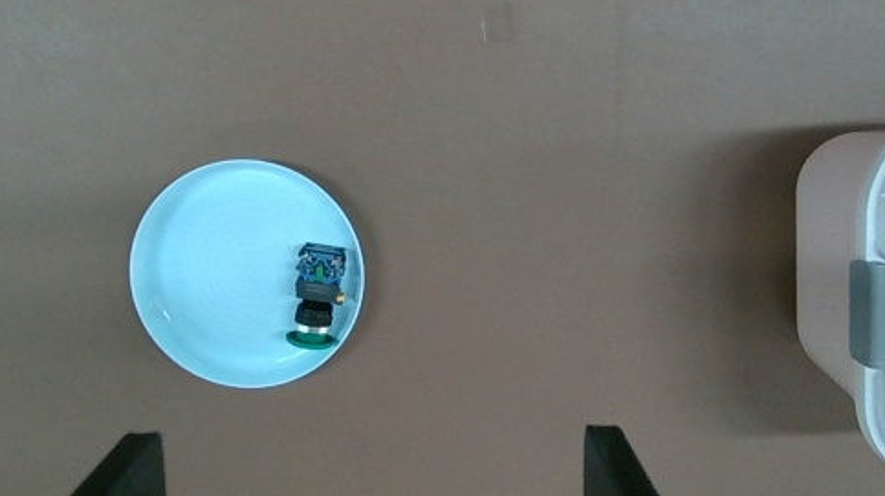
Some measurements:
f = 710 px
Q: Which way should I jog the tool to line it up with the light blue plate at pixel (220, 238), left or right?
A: Left
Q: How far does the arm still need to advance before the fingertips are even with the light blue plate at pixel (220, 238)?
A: ~40.5cm
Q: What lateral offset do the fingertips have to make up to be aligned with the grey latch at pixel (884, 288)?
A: 28.1cm to the right
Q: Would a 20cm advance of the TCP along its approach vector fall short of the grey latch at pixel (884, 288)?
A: Yep
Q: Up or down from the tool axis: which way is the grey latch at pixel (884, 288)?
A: Down
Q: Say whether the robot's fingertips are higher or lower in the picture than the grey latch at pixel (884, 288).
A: Lower
